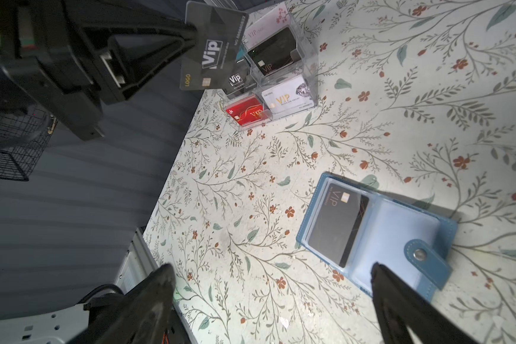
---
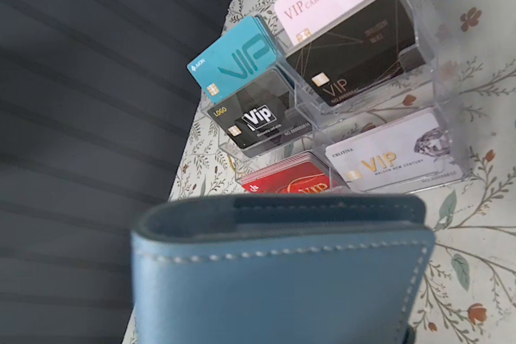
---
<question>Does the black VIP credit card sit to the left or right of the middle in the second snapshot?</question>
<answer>Right.</answer>
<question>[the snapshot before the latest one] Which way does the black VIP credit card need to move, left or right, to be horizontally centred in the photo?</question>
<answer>Left.</answer>
